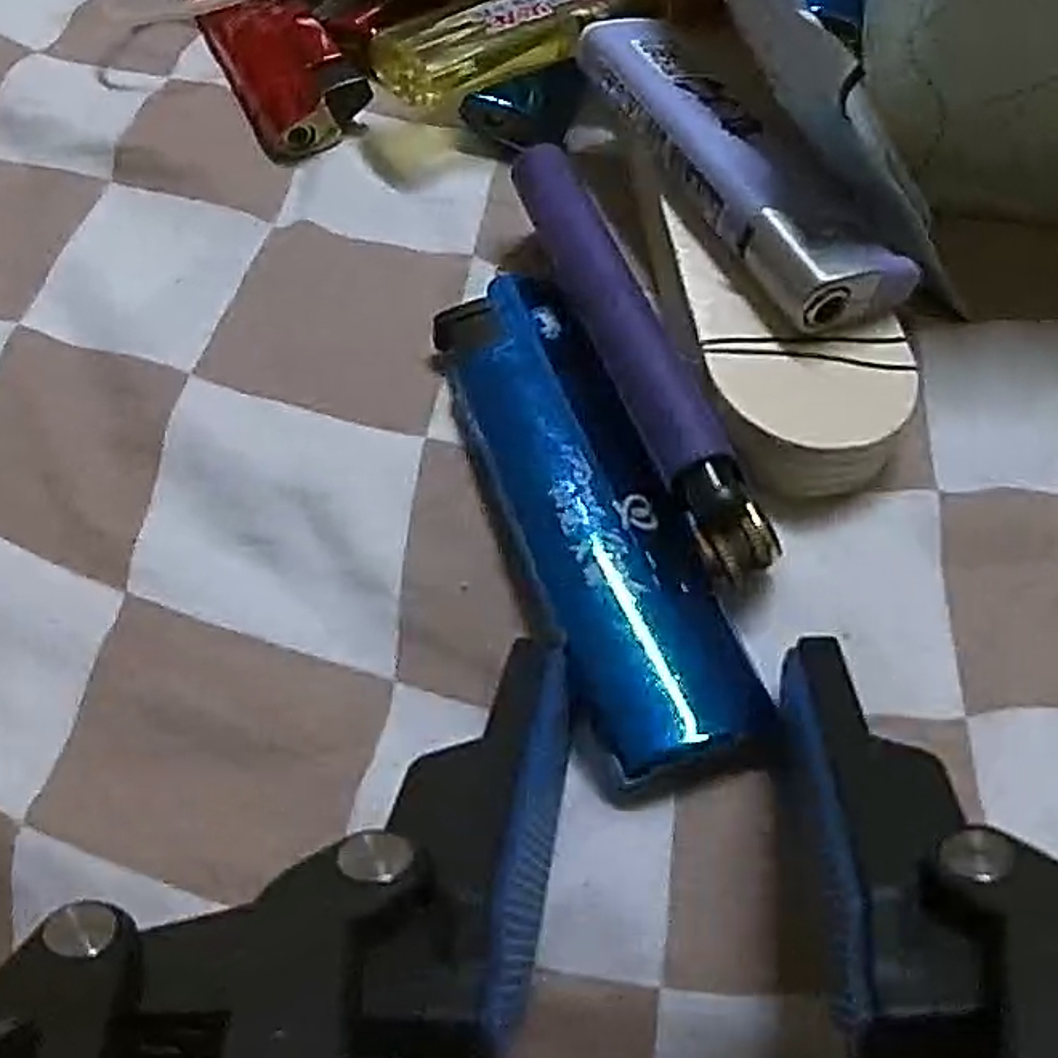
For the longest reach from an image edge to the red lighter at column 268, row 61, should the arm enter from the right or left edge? right
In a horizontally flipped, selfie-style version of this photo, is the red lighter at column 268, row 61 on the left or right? right
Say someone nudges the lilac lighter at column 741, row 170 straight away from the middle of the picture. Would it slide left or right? right
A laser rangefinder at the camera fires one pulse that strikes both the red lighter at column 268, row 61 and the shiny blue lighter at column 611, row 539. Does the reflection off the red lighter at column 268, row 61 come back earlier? no
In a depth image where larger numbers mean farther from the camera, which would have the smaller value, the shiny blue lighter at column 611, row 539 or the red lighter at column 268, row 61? the shiny blue lighter
